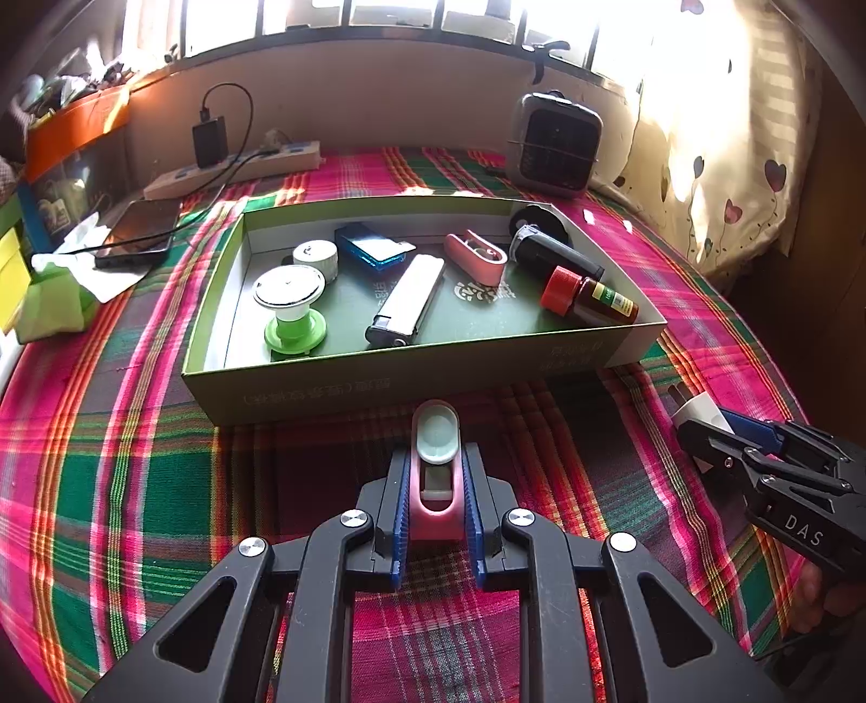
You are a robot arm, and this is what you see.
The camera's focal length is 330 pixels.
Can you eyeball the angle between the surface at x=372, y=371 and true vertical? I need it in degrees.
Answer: roughly 2°
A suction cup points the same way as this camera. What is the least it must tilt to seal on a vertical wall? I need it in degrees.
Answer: roughly 47°
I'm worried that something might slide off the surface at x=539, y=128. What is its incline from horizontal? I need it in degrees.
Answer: roughly 83°
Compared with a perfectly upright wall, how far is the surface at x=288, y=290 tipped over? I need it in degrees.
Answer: roughly 88°
